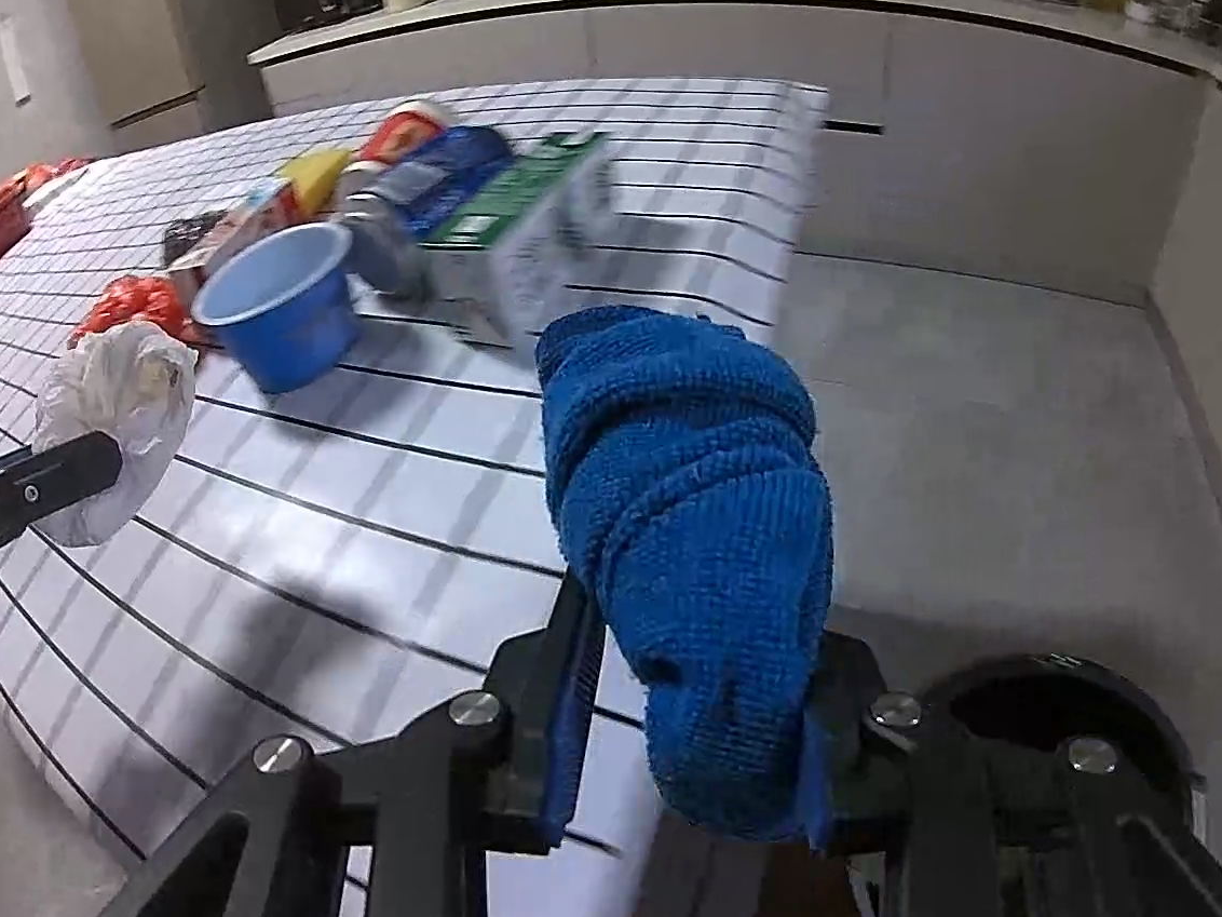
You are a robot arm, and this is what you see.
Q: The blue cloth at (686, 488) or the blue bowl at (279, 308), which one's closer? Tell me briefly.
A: the blue cloth
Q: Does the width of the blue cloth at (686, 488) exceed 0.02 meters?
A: yep
